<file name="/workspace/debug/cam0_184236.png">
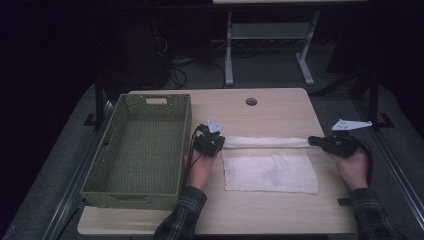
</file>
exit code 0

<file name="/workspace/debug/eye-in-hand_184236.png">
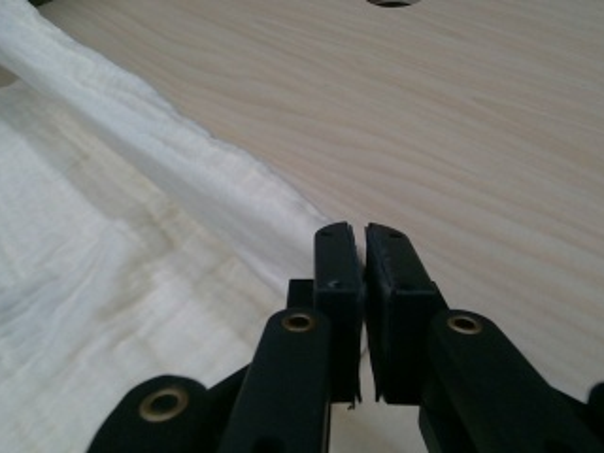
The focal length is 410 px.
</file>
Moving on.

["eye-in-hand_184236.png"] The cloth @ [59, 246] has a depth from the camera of 20.1 centimeters.
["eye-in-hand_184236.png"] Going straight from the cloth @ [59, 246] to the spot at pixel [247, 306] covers 10.2 centimeters.
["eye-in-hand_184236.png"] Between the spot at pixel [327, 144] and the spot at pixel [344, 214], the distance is 4.9 centimeters.
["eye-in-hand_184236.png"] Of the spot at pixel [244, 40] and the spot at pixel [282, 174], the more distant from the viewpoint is the spot at pixel [244, 40].
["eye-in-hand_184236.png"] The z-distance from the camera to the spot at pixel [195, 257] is 18.8 centimeters.
